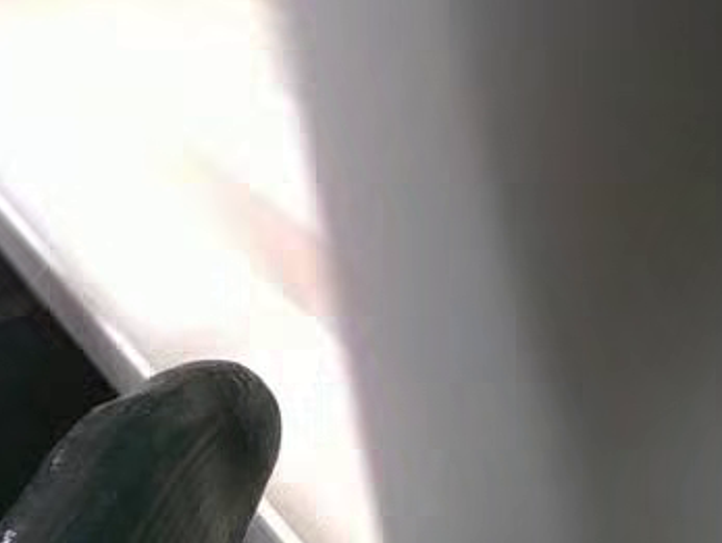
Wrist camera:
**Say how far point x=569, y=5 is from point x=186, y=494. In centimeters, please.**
about 5.8 centimetres

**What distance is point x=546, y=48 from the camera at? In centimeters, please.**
about 8.4 centimetres

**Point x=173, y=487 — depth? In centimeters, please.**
about 7.1 centimetres

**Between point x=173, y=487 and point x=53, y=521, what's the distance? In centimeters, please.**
about 0.9 centimetres

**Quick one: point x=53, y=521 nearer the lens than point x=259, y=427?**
yes

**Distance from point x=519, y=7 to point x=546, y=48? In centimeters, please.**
about 0.6 centimetres

